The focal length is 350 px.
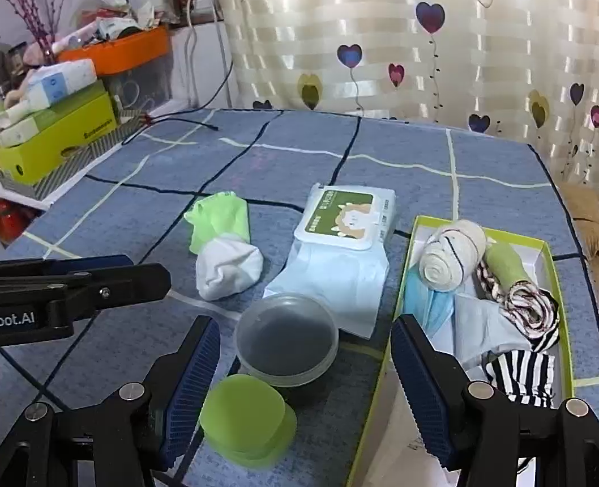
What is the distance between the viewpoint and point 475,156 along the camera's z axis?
0.50m

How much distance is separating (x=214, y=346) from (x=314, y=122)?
56.5 centimetres

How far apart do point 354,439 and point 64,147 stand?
0.73 meters

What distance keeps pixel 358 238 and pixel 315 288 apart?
0.05 m

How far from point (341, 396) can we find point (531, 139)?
0.67 m

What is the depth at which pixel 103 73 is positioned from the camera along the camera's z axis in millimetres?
626

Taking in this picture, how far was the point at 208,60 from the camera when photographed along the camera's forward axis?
0.77 meters

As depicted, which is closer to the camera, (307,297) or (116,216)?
(307,297)

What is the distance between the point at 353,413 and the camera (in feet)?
0.77

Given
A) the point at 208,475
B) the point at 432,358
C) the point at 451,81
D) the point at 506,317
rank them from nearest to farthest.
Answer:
the point at 432,358, the point at 208,475, the point at 506,317, the point at 451,81

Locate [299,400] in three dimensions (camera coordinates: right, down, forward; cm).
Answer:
(0.0, 11.9, 24.5)

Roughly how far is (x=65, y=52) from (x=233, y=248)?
2.562 feet

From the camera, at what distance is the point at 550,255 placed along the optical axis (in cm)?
28.8

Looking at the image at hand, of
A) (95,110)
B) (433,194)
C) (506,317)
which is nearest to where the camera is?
(506,317)

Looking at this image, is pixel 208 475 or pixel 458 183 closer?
pixel 208 475

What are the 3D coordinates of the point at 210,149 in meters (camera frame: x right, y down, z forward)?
(-0.152, -0.159, 0.563)

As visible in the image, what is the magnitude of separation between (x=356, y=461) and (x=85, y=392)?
233 millimetres

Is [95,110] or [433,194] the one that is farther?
[95,110]

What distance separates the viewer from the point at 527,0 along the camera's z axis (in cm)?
41.5

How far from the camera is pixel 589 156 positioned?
1.837ft

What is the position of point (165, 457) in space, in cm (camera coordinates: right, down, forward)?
(-3.0, 4.7, 6.2)

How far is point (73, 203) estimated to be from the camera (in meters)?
0.48

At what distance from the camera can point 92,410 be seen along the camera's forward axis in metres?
0.07
